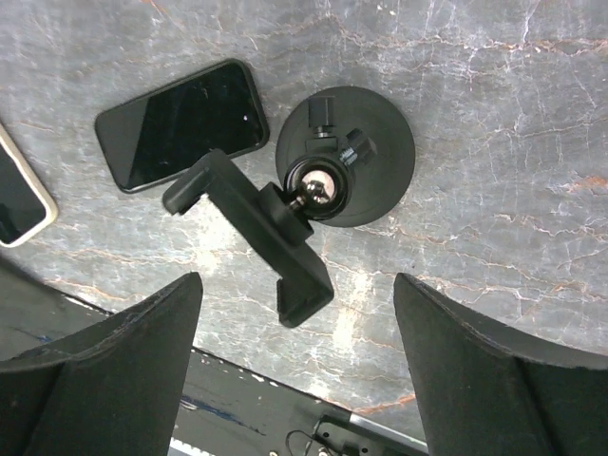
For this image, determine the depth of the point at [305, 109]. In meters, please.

About 0.290m.

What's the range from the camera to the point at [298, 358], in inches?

About 14.2in.

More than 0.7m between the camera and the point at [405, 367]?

Nope.

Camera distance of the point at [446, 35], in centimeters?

About 27.6cm.

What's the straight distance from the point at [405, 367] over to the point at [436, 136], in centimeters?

About 20.8cm.

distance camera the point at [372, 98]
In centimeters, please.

About 28.0cm.

